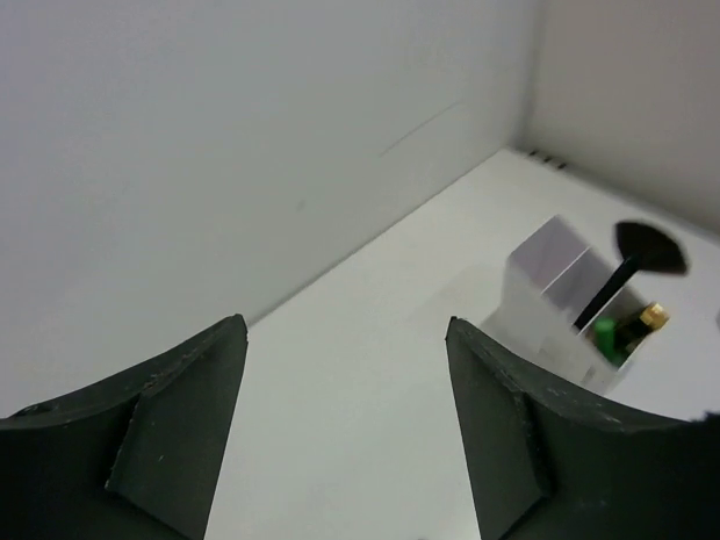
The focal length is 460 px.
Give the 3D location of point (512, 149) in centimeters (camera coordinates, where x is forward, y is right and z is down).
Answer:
(83.2, 28.2, -22.3)

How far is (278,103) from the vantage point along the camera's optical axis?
48.0 cm

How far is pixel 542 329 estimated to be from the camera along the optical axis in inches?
19.94

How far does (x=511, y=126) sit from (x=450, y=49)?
24.7cm

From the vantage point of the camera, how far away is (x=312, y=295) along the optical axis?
63.8 centimetres

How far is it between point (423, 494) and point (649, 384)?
11.12 inches

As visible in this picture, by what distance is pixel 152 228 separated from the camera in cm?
46.6

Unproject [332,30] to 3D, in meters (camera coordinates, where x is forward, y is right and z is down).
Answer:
(0.474, -0.029, -0.251)

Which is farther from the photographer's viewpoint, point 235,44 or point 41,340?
point 41,340

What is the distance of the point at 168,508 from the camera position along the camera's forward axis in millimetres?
93

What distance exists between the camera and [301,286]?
0.653 meters

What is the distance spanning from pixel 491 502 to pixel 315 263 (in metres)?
0.559

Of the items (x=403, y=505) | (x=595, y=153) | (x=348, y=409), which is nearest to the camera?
(x=403, y=505)

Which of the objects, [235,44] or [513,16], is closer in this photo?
[235,44]

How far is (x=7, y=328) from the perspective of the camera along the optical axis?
1.408 feet

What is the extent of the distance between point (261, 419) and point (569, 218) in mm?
519

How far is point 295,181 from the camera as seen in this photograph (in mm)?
548

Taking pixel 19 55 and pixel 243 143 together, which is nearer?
pixel 19 55

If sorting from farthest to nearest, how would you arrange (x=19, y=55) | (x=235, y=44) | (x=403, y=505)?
(x=403, y=505) > (x=235, y=44) > (x=19, y=55)

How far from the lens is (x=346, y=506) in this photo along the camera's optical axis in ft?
1.497

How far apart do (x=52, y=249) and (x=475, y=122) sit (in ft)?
1.938

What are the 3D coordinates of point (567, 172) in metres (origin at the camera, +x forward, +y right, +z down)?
(0.750, 0.346, -0.163)

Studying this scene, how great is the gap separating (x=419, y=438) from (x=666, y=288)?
37.9 cm
